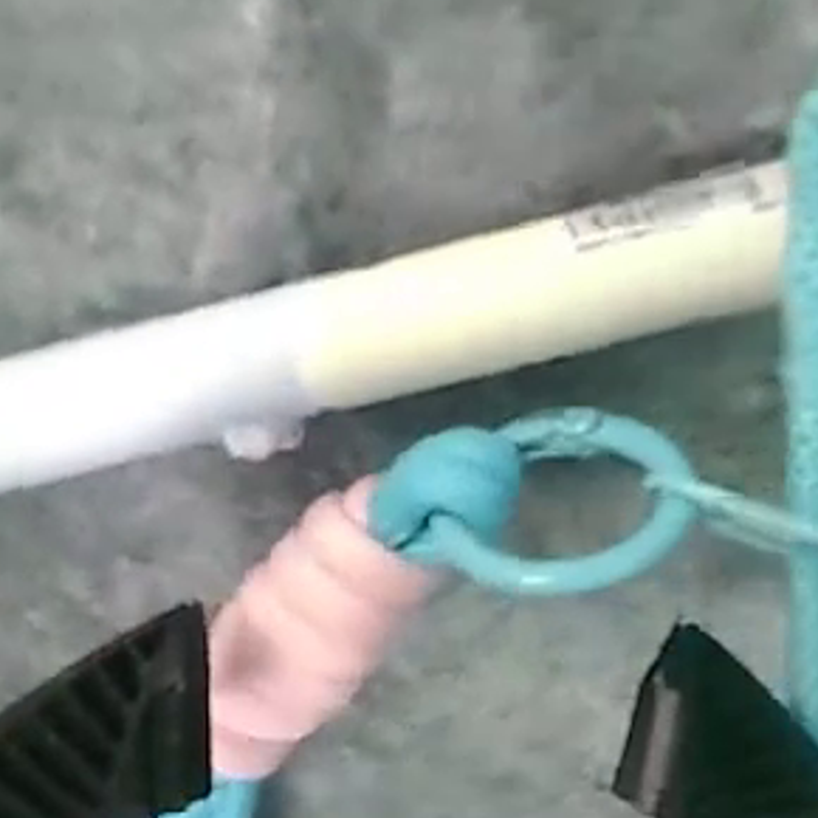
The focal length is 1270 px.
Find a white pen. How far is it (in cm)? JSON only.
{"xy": [181, 382], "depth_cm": 11.5}
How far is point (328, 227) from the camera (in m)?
0.117
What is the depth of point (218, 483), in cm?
12.8
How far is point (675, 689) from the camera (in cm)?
11.7
